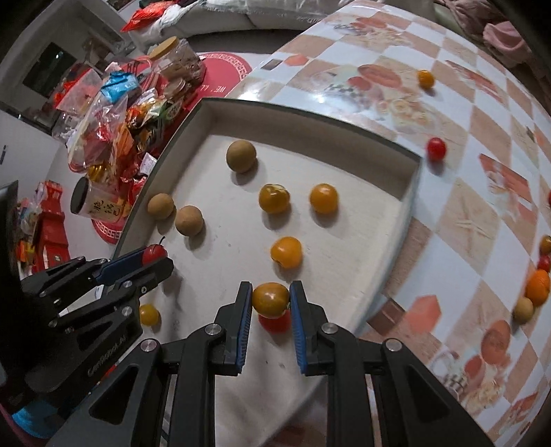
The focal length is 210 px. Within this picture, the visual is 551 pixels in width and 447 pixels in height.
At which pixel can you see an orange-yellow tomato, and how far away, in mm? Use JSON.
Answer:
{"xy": [270, 299], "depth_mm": 108}

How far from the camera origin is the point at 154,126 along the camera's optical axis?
1.434ft

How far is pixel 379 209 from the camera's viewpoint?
0.148m

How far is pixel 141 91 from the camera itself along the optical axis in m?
0.523

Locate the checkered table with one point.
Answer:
(459, 213)

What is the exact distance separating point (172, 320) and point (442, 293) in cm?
23.0

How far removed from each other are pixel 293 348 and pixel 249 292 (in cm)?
6.9

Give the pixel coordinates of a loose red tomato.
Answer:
(275, 322)

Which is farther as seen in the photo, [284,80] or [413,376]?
[284,80]

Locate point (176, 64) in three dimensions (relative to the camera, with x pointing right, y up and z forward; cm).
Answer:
(-28.5, 47.5, 45.1)

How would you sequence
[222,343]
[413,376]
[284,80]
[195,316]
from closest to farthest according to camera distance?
[413,376] → [222,343] → [195,316] → [284,80]

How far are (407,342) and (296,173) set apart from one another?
0.162 m

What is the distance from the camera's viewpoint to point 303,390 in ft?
0.415

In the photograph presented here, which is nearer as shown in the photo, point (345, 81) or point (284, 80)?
point (345, 81)

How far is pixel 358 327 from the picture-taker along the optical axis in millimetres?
107

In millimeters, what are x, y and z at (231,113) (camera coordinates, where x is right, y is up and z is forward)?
(-42, 109, 189)

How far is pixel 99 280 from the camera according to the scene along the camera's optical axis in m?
0.119

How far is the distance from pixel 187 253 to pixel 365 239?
0.484 ft

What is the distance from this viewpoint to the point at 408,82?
16.6 cm

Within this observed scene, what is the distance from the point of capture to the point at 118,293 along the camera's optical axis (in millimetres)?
101
